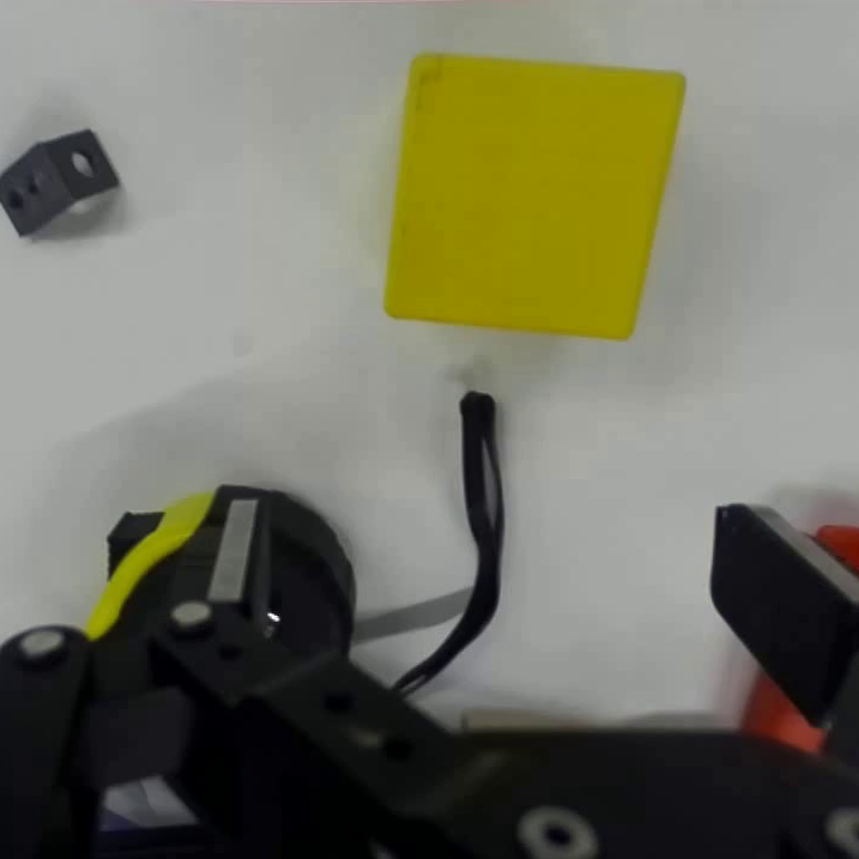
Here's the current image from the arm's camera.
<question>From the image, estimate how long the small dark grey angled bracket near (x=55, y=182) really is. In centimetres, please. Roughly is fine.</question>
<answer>3 centimetres</answer>
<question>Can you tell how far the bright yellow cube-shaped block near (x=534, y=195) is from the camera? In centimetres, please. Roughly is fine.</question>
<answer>15 centimetres</answer>
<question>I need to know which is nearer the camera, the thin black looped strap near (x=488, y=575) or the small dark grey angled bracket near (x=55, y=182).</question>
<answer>the small dark grey angled bracket</answer>
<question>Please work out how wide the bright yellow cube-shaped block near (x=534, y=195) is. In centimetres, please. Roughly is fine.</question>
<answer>5 centimetres</answer>
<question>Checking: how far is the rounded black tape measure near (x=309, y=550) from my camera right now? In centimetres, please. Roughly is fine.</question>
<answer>21 centimetres</answer>
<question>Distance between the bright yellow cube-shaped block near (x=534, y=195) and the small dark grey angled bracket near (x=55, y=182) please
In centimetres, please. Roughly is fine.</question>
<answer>11 centimetres</answer>
